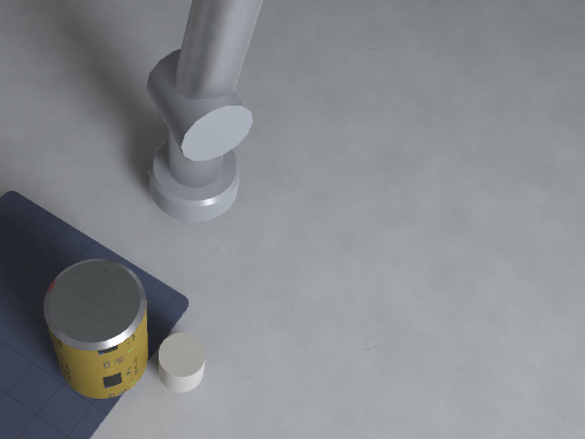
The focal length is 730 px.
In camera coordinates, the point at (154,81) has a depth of 0.614 m.
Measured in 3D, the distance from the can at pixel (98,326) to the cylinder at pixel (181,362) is 0.098 m.
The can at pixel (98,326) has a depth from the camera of 0.518 m.
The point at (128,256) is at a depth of 0.678 m.
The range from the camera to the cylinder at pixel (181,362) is 0.593 m.
